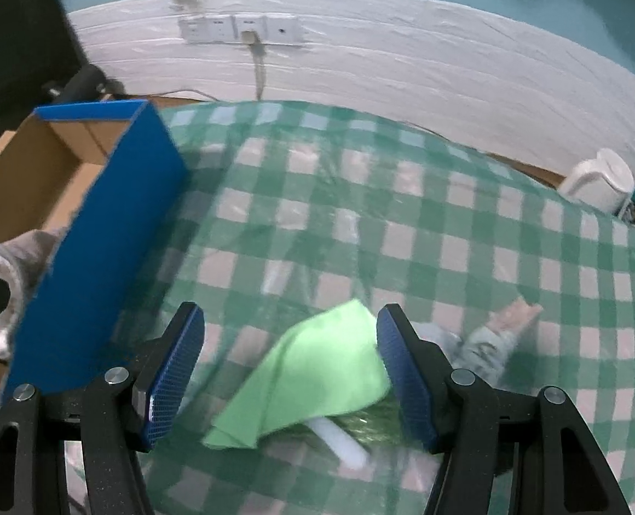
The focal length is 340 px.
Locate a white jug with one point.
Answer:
(600, 183)

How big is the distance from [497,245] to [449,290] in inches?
2.98

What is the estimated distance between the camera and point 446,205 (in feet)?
1.096

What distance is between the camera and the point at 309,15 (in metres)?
0.609

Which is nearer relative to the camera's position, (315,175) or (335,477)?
(335,477)

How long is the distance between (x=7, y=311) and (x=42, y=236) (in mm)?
80

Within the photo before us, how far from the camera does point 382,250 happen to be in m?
0.324

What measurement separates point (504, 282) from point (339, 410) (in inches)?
8.08

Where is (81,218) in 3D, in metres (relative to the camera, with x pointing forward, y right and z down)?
(0.213, -0.181, -0.027)

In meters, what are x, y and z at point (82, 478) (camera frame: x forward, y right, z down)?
(0.204, -0.207, 0.213)

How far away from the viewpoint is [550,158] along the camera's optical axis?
0.726 metres

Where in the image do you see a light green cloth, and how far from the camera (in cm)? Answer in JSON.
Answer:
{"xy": [315, 374], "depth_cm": 26.4}

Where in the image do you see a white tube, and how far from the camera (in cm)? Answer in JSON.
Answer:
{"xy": [342, 445], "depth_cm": 23.2}

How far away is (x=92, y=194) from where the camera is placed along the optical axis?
221mm

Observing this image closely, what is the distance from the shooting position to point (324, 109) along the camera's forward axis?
0.390 m

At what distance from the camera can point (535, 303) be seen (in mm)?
296

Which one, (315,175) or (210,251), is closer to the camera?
(210,251)

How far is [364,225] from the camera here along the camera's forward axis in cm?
33.2

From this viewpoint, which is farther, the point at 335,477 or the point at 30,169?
the point at 30,169

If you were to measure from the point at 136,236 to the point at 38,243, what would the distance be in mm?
102
